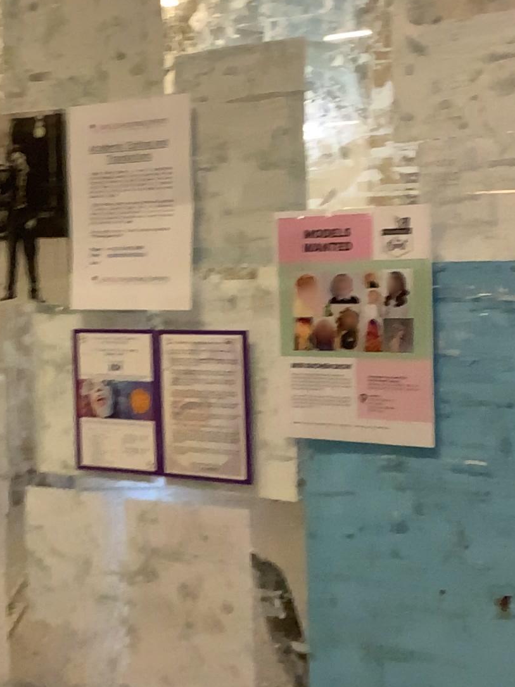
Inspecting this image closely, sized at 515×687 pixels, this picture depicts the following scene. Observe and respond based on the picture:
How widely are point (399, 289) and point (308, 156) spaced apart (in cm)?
22

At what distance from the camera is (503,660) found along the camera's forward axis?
126cm

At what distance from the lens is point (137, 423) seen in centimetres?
146

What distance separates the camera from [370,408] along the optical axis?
1282mm

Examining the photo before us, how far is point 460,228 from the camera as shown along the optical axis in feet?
4.08

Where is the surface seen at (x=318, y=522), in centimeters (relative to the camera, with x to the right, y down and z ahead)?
(8, 24, 136)

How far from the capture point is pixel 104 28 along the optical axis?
1455 millimetres

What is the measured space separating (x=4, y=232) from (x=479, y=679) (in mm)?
921

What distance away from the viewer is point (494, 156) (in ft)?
3.99

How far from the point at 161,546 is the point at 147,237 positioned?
0.45 metres

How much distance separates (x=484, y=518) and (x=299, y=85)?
1.96ft

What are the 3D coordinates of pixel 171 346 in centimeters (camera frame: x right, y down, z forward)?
(-12, 0, 141)

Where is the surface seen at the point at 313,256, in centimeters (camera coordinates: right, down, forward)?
(7, -11, 130)

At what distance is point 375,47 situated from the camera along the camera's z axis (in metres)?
1.26

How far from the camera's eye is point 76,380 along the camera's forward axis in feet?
4.93

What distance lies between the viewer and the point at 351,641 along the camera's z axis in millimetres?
1358
